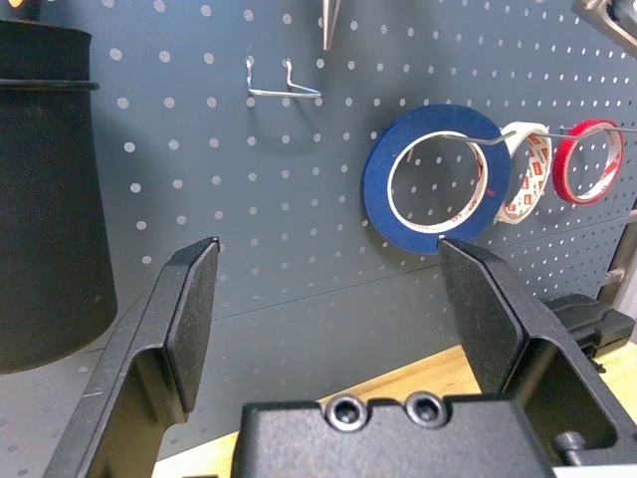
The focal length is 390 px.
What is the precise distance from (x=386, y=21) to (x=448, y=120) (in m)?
0.081

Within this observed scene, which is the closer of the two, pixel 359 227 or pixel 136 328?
pixel 136 328

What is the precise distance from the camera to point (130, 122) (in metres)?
0.205

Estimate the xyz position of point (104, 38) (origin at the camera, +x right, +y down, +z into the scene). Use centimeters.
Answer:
(-10.2, -9.7, 18.5)

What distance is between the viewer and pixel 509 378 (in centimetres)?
8.8

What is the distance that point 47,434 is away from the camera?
25.5cm

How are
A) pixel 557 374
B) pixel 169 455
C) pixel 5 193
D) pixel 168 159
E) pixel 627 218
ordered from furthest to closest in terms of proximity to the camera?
pixel 627 218, pixel 169 455, pixel 168 159, pixel 5 193, pixel 557 374

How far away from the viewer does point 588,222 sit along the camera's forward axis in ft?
1.695

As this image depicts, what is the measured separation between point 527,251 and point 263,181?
0.364 m

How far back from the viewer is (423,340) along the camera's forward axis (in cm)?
44.0

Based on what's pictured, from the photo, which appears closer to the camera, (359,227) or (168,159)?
(168,159)

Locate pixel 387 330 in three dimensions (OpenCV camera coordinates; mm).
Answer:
(72, 91, 397)

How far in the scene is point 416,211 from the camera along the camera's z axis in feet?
1.130

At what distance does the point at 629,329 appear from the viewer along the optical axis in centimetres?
50.9

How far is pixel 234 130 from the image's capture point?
23.5cm

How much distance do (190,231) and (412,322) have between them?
0.862 ft

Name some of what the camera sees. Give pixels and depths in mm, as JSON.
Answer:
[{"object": "blue tape roll", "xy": [438, 174], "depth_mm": 335}]

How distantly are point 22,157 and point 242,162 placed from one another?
0.133 meters
